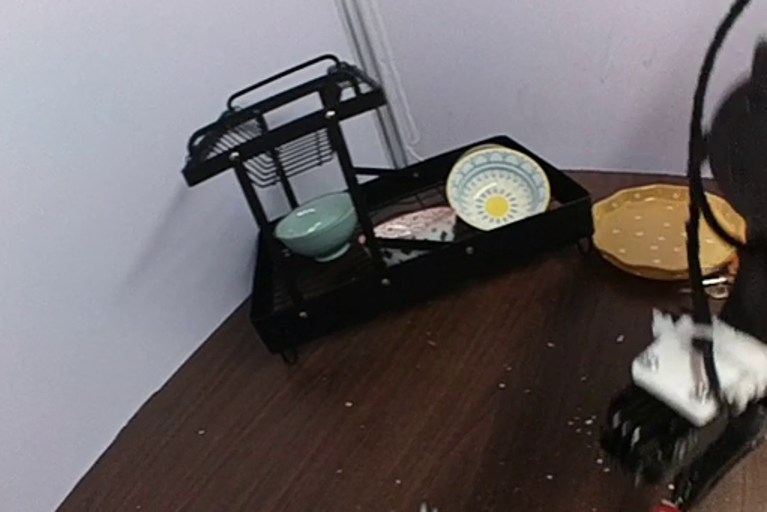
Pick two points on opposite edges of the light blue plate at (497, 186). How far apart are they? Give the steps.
Physical span ≈ 12.4 cm
Opposite edges: (448, 201), (542, 168)
Span in the image = √((542 - 448)² + (201 - 168)²) = 100 px
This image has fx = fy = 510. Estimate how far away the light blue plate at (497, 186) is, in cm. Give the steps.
Depth = focal length × physical span / span in the image = 510 × 12.4 / 100 = 63.2 cm
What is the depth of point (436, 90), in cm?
84.0
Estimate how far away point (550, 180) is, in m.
0.624
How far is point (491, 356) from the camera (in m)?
0.490
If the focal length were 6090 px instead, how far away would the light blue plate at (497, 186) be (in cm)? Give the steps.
Depth = focal length × physical span / span in the image = 6090 × 12.4 / 100 = 755.2 cm
